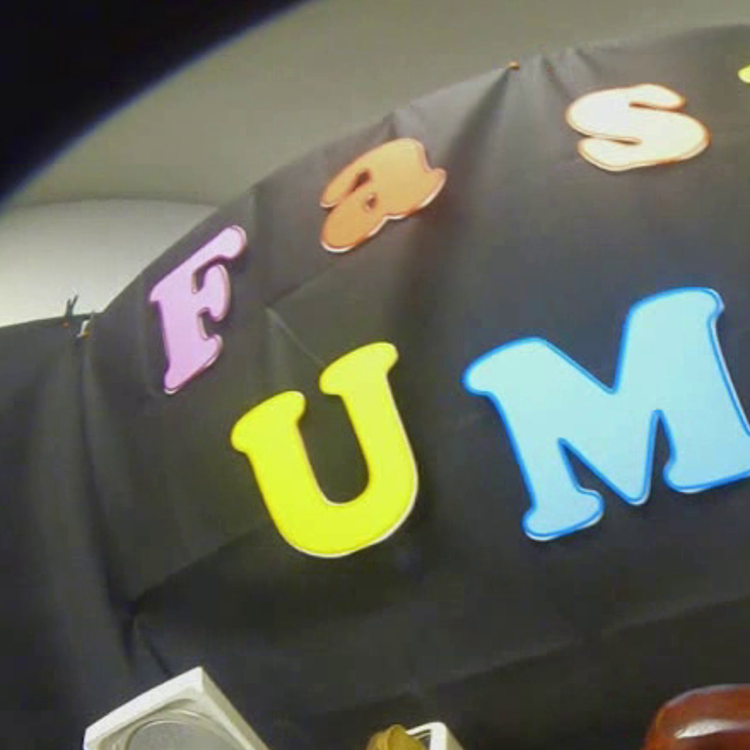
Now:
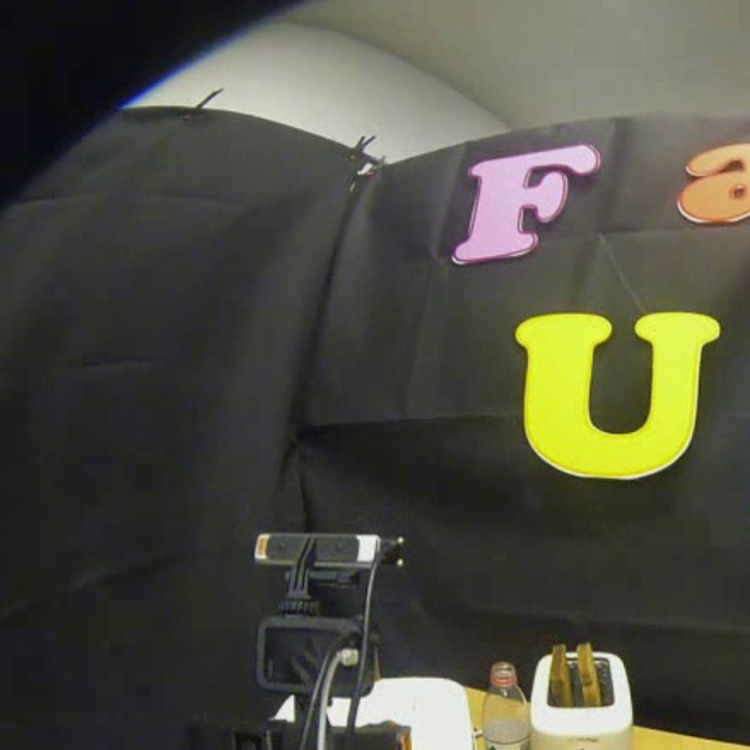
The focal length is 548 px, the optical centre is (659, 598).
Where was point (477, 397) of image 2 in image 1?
[232, 516]
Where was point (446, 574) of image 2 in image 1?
[294, 687]
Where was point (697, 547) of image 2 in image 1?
[486, 575]
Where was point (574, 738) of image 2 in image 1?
out of view
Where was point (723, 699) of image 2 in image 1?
[594, 718]
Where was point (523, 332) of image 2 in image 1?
[236, 437]
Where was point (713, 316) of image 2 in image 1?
[385, 339]
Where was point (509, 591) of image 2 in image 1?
[351, 684]
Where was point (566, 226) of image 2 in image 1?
[239, 313]
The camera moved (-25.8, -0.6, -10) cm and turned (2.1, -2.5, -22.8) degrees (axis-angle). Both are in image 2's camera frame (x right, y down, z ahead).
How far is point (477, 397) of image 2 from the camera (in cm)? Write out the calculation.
In image 1: (232, 516)
Lens distortion: too large to triangulate
Depth ~ 85.7 cm
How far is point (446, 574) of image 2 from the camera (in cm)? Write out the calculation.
In image 1: (294, 687)
Lens distortion: too large to triangulate
Depth ~ 95.8 cm
